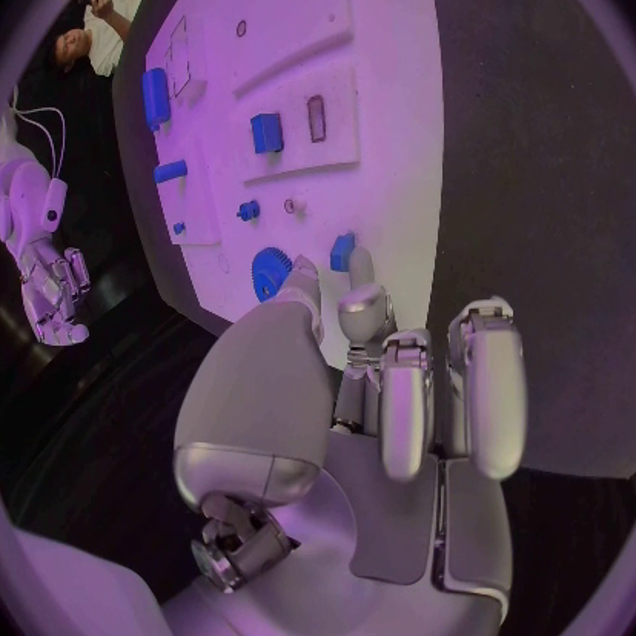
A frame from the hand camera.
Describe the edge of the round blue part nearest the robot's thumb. Its edge is ringed with many small, evenly spaced teeth.
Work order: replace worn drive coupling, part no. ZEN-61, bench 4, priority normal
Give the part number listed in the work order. ZEN-61
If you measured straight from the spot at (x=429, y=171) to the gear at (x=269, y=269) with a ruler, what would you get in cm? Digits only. 14.5
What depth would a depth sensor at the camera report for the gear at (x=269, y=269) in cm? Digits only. 18.8
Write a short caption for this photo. A robot hand reaches toward blue parts laid out on a pale tabletop.
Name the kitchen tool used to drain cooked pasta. A colander
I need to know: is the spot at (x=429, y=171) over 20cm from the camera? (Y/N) N
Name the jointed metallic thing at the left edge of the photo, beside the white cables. Another robot hand
